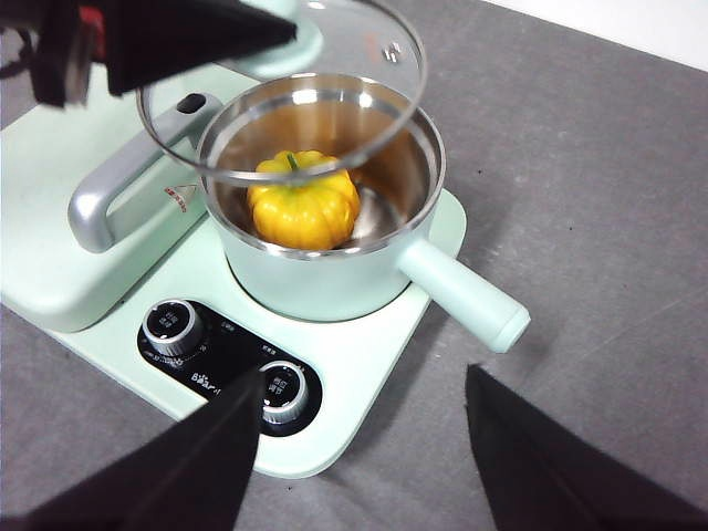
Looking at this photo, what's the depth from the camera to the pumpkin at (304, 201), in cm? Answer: Somewhere near 35 cm.
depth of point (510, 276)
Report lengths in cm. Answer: 44 cm or so.
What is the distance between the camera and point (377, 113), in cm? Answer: It's about 35 cm away.
